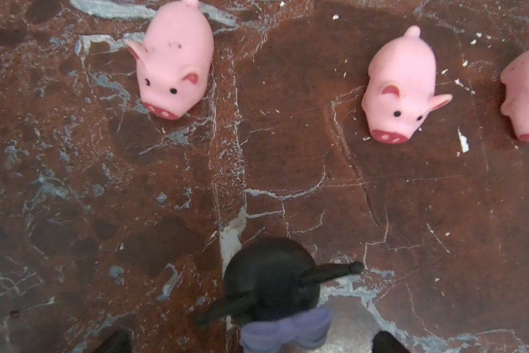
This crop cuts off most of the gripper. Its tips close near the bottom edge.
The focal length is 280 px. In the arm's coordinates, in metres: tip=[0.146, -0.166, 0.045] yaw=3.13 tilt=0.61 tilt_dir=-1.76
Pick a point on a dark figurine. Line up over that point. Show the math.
Dark figurine: pixel (274, 277)
Going straight down, the gripper lands at: (252, 351)
Gap right in the image ≈ 0.008 m
Gap up in the image ≈ 0.022 m
Image right, in the arm's axes = (cos(yaw), sin(yaw)) = (cos(3.13), sin(3.13)) = (-1.000, 0.012)
Image up, in the arm's axes = (-sin(yaw), cos(yaw)) = (-0.012, -1.000)
Move = gap right * image right + gap up * image up = 0.008 * (-1.000, 0.012) + 0.022 * (-0.012, -1.000) = (-0.008, -0.022) m
Goal = tip + move = (0.146, -0.166) + (-0.008, -0.022) = (0.138, -0.188) m
Length of the move = sqrt((-0.008)^2 + (-0.022)^2) = 0.023 m
Lined up before moving (within 0.02 m)? 0.023 >= 0.02, so no
